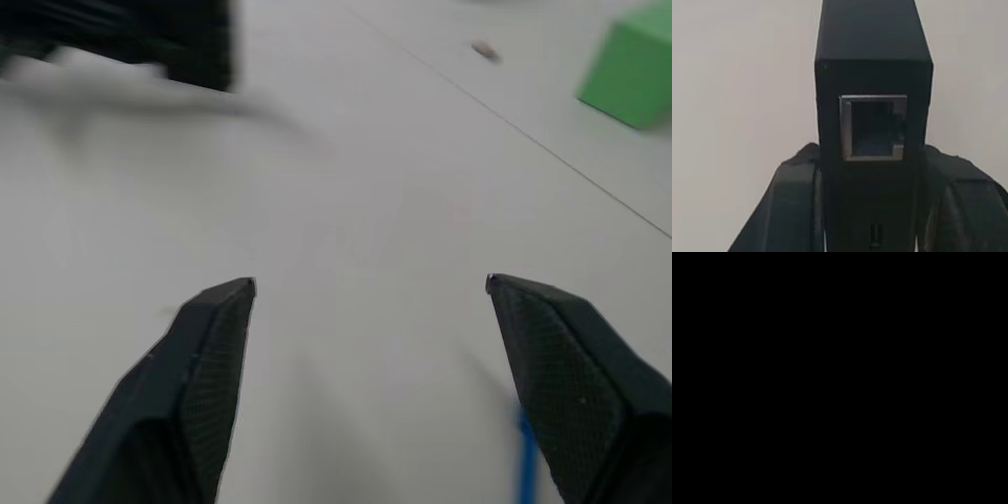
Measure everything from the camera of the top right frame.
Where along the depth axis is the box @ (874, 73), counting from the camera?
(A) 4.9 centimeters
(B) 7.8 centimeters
(B) 7.8 centimeters
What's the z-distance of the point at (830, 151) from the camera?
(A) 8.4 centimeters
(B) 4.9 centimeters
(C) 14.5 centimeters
(A) 8.4 centimeters
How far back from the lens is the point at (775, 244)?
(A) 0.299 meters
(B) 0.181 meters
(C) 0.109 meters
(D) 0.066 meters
(D) 0.066 meters
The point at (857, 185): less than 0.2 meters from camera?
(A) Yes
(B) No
(A) Yes
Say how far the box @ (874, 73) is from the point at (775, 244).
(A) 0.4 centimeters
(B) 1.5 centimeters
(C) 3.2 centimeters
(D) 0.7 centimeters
(C) 3.2 centimeters
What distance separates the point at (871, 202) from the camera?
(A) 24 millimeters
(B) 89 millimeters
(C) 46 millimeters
(B) 89 millimeters
